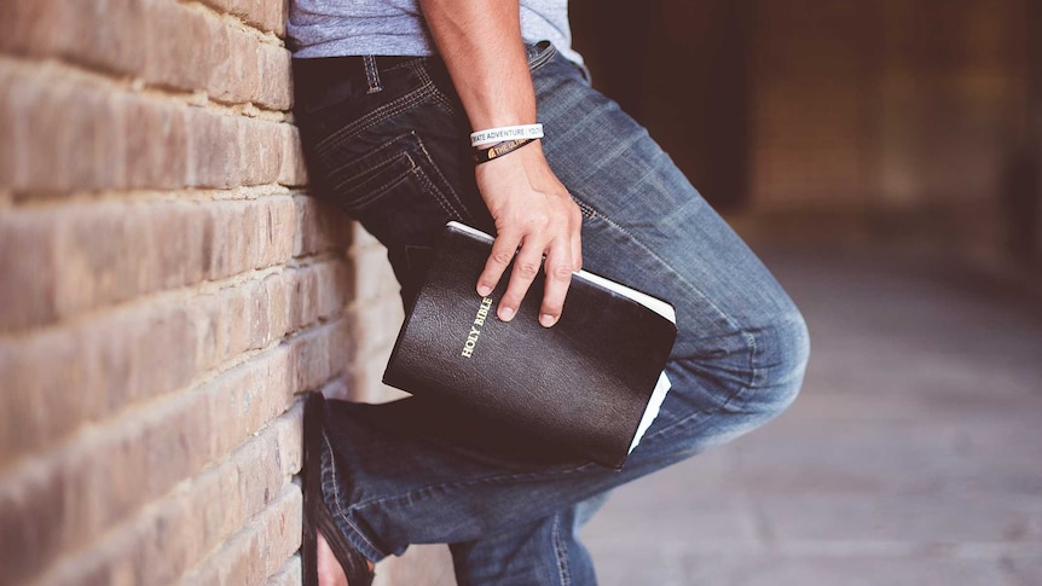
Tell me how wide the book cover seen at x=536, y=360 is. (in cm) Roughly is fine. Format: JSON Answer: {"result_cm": 14}
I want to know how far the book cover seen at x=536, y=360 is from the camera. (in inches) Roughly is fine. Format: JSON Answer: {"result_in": 56}
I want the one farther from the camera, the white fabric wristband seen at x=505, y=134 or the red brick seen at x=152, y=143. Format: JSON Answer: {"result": "white fabric wristband"}
